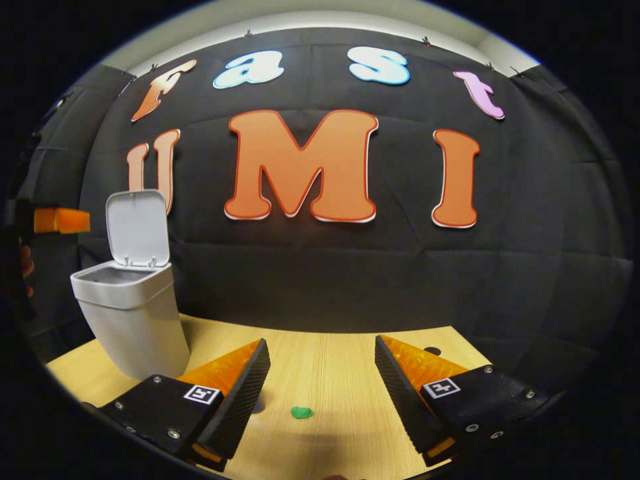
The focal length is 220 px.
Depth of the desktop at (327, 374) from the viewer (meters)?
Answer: 0.49
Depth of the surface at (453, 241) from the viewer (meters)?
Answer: 0.64
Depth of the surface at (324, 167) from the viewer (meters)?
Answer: 0.57
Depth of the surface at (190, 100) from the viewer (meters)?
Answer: 0.47
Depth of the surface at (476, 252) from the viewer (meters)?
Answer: 0.66
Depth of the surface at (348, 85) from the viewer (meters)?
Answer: 0.54
